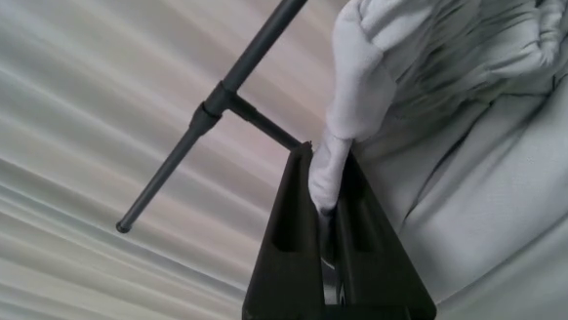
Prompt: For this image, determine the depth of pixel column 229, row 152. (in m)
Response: 1.218

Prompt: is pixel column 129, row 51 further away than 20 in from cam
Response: yes

